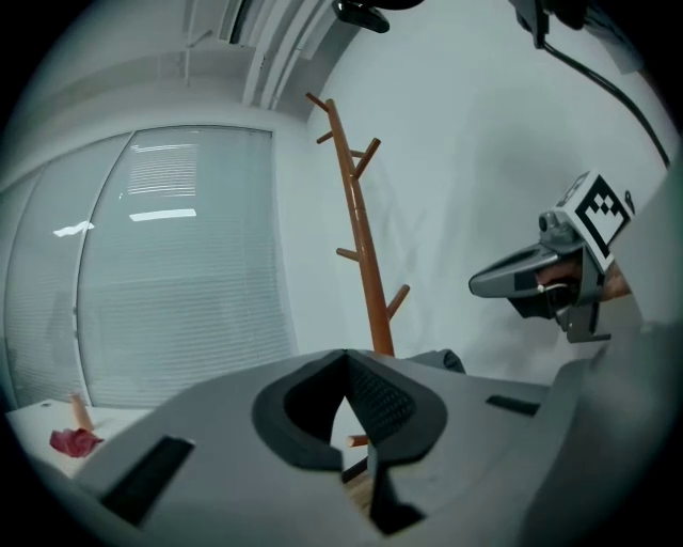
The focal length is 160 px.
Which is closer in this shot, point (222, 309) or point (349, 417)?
point (222, 309)

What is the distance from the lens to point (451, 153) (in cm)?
33.0

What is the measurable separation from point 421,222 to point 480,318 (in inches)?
12.16

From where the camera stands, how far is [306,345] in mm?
659

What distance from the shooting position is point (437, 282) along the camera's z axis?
413 millimetres

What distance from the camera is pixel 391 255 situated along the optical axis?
541mm

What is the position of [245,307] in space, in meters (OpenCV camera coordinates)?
(-0.403, 0.145, 0.607)

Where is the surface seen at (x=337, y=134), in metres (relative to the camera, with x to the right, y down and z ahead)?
(-0.013, -0.368, 0.350)

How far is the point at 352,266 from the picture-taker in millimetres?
727

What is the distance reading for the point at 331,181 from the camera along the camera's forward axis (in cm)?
82.4

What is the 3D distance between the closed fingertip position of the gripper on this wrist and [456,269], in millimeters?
389

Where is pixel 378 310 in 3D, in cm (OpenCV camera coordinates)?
(5.5, 5.8, 24.1)

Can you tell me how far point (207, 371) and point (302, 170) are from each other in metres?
1.182

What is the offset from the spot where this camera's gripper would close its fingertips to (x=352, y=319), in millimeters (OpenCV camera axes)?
(41, 174, 640)

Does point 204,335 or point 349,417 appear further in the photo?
point 349,417

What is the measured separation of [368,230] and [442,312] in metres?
0.321

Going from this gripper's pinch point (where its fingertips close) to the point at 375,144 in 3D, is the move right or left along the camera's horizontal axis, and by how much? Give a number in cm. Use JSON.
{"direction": "right", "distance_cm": 5.5}

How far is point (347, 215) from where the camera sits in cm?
72.9

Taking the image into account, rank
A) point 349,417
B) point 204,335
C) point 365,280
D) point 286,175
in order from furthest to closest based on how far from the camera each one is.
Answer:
point 286,175
point 349,417
point 204,335
point 365,280

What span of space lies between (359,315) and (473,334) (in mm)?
463

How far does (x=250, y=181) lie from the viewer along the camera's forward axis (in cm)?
75.4

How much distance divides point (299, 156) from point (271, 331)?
3.642ft

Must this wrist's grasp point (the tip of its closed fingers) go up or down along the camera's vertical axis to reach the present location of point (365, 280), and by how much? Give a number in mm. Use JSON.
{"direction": "up", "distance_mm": 41}

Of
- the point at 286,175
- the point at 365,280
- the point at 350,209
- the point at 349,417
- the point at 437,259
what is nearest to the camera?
the point at 365,280

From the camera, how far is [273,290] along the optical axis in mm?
688

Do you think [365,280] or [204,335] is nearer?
[365,280]

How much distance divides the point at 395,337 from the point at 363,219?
1.453 feet
